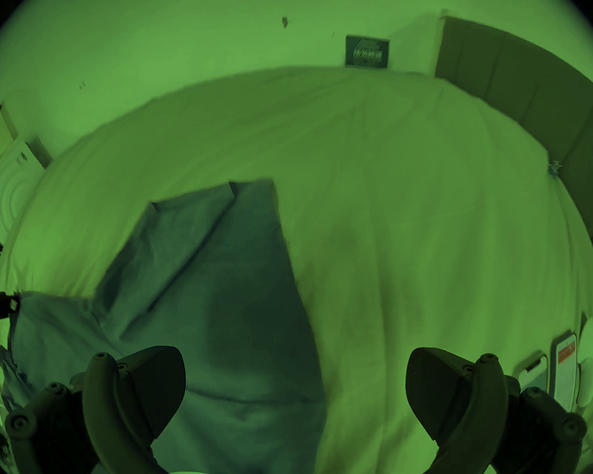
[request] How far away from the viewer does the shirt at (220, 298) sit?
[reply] 14.3 cm.
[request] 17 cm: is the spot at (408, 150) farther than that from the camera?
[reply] Yep.
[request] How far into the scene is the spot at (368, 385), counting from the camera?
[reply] 10.4 cm.
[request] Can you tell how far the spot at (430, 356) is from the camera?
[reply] 6.5 cm.
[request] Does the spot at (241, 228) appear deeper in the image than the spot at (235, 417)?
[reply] Yep.
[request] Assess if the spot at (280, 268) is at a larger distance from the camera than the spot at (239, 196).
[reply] Nope.
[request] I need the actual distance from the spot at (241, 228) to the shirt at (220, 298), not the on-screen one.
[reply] 6.1 cm.
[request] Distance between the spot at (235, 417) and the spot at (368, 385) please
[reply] 8.9 cm.
